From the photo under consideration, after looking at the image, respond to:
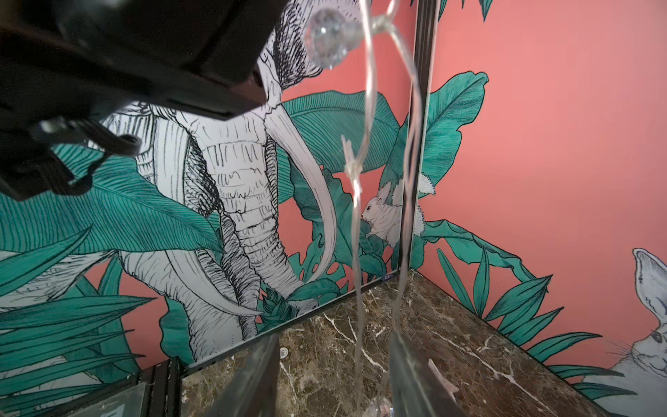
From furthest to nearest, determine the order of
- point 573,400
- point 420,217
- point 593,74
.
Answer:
point 420,217
point 573,400
point 593,74

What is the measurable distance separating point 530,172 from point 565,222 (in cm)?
10.8

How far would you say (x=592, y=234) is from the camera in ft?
1.38

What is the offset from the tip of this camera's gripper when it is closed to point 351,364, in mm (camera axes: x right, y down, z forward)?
(47, 267, 434)

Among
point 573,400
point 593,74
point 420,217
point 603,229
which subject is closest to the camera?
point 593,74

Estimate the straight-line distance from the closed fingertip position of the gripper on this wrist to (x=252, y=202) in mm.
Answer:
469

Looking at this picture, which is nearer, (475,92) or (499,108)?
(499,108)

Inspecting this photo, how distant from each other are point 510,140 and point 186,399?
2.783 feet

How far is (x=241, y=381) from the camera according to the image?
0.07 m

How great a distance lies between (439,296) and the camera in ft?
2.27

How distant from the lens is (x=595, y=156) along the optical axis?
39.6 centimetres

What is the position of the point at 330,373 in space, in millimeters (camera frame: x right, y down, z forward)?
(0, 328, 515)

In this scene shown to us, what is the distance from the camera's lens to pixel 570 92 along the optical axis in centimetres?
40.6

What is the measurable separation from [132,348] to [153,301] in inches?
4.56

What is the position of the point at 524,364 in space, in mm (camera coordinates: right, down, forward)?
(427, 307, 512)

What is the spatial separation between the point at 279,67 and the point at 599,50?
1.745 ft

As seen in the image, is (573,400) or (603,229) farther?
(573,400)

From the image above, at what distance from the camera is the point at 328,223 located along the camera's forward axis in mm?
645

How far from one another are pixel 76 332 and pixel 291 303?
44.5 centimetres

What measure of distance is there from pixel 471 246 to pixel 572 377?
305mm

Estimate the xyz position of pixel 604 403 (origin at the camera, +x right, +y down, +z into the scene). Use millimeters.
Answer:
(534, 342, 452)

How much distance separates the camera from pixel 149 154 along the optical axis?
40.8cm

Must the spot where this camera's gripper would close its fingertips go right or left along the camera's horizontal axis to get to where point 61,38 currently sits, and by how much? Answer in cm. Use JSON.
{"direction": "left", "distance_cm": 6.1}

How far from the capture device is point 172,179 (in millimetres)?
437

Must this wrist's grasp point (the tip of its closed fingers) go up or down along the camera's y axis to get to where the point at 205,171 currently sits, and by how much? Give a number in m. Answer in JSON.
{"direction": "up", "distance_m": 0.129}

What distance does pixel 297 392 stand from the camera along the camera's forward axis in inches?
19.15
